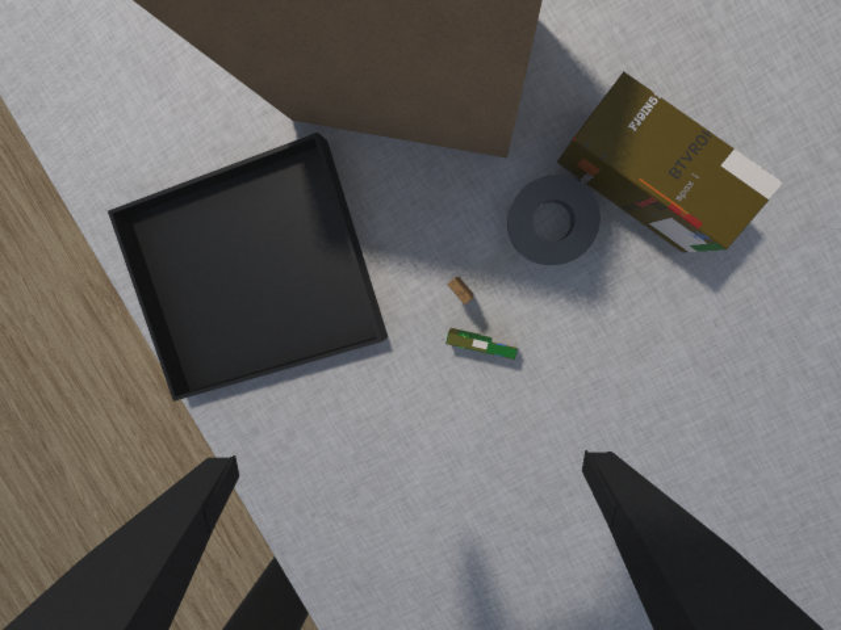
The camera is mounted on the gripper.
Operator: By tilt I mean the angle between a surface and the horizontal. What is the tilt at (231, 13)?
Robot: about 90 degrees
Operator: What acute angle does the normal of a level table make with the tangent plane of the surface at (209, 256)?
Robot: about 90 degrees
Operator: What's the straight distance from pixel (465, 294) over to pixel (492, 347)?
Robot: about 55 millimeters
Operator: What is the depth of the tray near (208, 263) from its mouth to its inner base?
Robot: about 20 millimeters
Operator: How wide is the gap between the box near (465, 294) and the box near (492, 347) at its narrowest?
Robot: about 27 millimeters
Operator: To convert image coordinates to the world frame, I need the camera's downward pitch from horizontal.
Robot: about 80 degrees
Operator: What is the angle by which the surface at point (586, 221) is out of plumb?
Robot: about 90 degrees
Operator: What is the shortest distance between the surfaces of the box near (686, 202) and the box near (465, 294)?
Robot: about 119 millimeters
